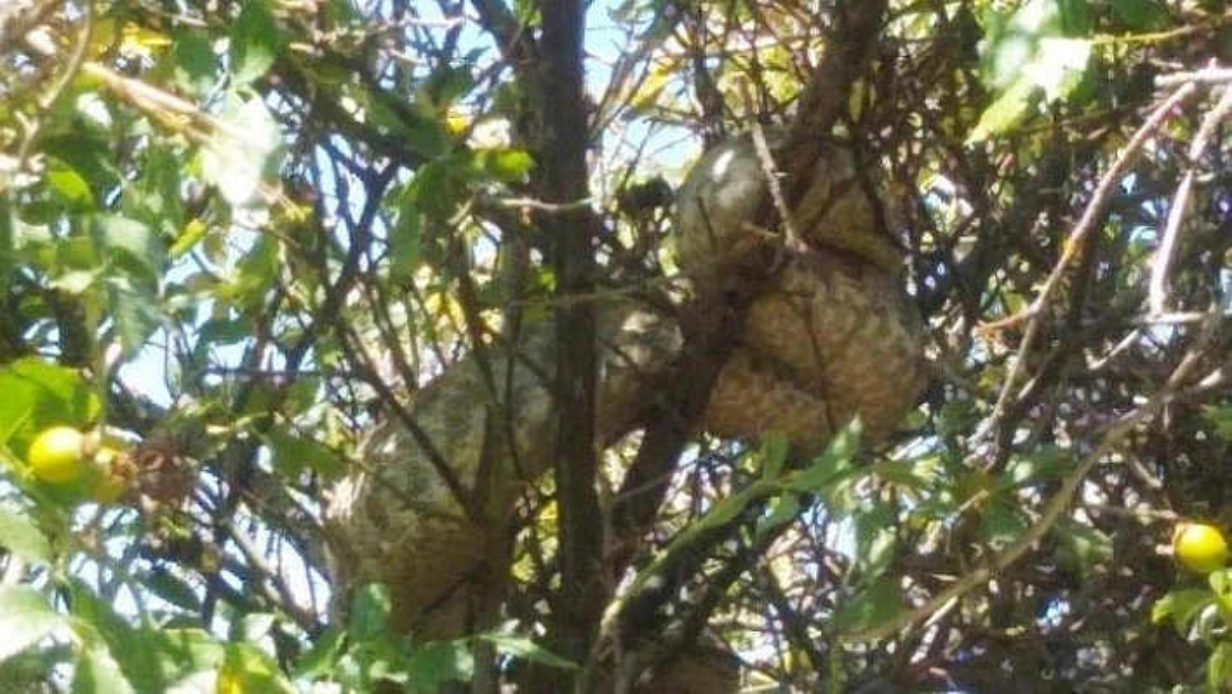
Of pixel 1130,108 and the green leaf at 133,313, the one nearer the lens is the green leaf at 133,313.
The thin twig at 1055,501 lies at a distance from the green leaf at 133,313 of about 1.3 feet.
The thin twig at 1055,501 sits 4.2 feet from the camera.
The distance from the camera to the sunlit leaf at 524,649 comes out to 4.0 feet.
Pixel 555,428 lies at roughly 4.8 feet from the camera.
